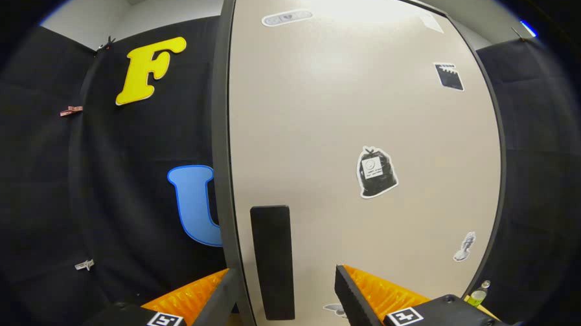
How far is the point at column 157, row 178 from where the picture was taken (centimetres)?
About 59cm
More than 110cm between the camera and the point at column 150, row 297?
Nope
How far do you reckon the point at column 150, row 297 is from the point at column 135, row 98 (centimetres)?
About 86cm
